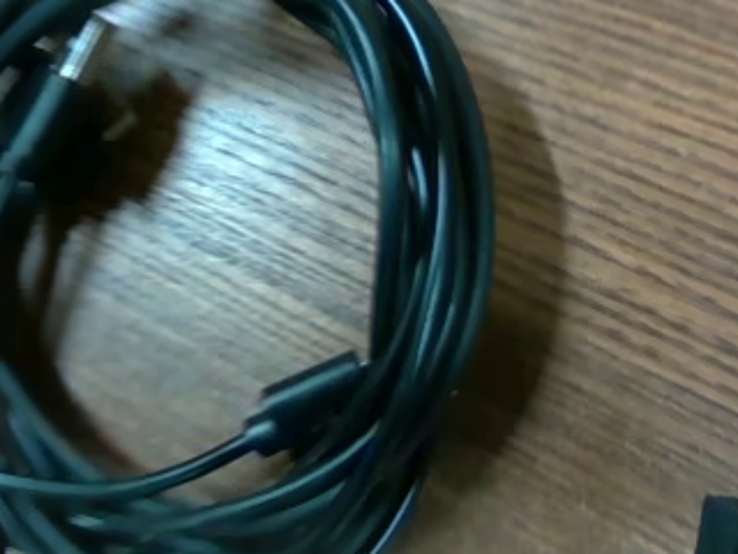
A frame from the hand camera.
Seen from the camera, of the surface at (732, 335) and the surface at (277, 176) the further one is the surface at (277, 176).
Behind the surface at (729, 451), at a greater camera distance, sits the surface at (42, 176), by 2.4cm.
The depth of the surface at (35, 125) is 13.0cm.
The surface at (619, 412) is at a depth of 12.0cm.
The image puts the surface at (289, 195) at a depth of 13.7cm.
